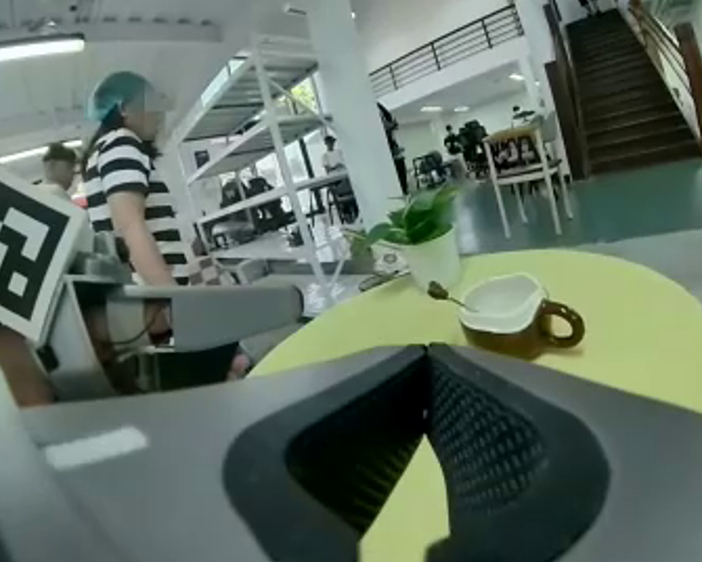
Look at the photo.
Q: Please tell me the depth of the point at (445, 271) as seen from the camera. A rough figure will do. Reply in plain English.
A: The range from the camera to the point at (445, 271) is 0.5 m.
Q: Along the viewing direction, how far away is the point at (273, 122)? A rough figure will do. Reply in plain English.
A: The depth of the point at (273, 122) is 1.6 m.
Q: Range to the point at (501, 290)? A rough figure will do. Reply in plain English.
A: The photo places the point at (501, 290) at a depth of 0.3 m.
